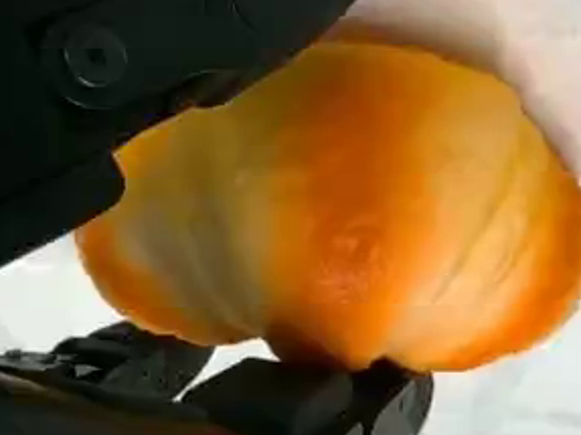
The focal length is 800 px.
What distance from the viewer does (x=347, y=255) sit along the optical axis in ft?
0.388

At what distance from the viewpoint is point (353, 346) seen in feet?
0.390

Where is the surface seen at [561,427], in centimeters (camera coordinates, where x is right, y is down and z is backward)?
(9.4, 7.4, -27.5)

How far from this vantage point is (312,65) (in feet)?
0.411

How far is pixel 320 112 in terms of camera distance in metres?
0.122

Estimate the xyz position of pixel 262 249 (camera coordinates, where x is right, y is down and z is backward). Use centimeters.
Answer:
(-0.4, 0.5, -12.2)

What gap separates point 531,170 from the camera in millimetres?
135

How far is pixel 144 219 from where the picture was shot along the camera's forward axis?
0.445 feet

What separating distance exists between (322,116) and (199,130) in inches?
0.81

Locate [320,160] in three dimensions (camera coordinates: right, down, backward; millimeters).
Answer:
(4, -8, -120)

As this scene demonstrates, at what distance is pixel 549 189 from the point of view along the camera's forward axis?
13.9 cm

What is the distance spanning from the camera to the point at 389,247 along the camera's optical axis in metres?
0.119

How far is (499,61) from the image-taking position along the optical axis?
141 mm
